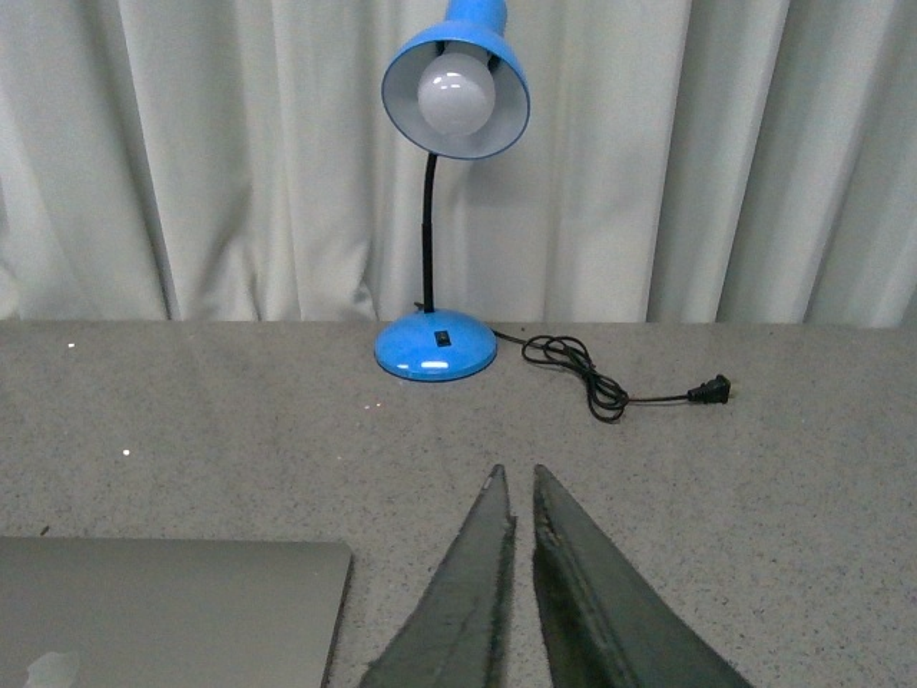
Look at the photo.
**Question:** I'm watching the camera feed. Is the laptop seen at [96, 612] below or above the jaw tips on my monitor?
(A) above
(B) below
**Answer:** B

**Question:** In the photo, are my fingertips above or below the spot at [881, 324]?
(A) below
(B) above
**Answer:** A

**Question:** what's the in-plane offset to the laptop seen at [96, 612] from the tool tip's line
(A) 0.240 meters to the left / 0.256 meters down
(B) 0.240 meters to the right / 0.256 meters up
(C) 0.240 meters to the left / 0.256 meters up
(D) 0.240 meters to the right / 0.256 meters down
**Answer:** A

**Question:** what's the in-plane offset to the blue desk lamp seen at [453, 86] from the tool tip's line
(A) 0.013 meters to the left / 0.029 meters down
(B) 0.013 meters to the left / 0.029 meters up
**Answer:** B

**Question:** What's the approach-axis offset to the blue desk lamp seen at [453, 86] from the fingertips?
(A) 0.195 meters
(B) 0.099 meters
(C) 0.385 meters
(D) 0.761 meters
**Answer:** C

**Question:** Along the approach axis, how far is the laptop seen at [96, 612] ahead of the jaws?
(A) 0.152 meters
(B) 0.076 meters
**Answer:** A

